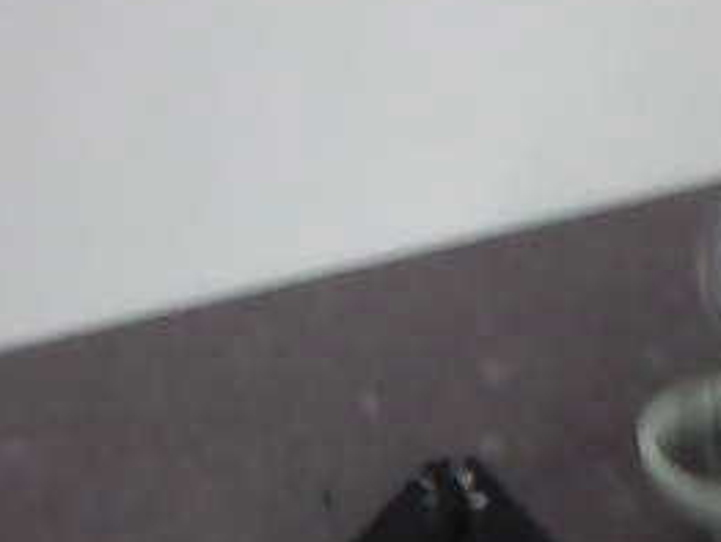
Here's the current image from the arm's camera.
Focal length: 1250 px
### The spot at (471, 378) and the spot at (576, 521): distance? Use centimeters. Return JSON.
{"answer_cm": 14.4}

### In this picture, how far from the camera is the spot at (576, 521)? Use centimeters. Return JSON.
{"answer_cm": 50.2}

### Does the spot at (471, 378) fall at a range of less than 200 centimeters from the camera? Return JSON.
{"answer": true}

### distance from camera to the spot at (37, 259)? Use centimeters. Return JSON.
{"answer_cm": 78.7}

